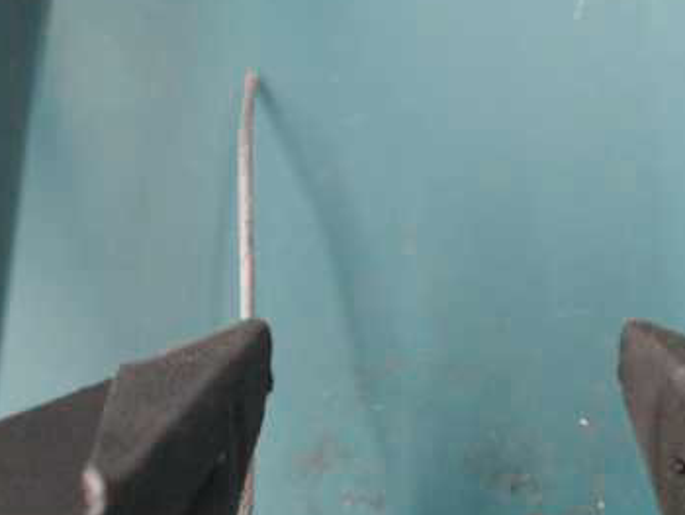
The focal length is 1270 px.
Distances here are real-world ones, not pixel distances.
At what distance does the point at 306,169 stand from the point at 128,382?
109mm

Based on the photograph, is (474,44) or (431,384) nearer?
(431,384)

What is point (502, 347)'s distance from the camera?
0.685 ft

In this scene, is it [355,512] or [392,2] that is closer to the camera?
[355,512]

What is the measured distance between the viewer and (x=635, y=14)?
0.229 meters

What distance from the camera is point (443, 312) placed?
211mm

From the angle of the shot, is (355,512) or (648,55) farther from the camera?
(648,55)

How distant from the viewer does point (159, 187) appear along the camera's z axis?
219 millimetres

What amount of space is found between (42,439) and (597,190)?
0.454ft

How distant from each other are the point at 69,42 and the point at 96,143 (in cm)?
2.0

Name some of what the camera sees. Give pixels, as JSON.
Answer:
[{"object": "wire", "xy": [247, 188]}]

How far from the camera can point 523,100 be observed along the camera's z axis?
223mm

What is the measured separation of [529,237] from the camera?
21.5 centimetres

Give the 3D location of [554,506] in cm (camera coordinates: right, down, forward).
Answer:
(3.4, 4.0, 20.0)

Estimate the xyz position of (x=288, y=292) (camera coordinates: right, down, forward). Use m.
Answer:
(-0.009, 0.006, 0.213)

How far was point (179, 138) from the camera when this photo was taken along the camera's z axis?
22.2cm

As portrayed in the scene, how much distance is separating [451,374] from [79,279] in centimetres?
6.4

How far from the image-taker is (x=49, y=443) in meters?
0.098
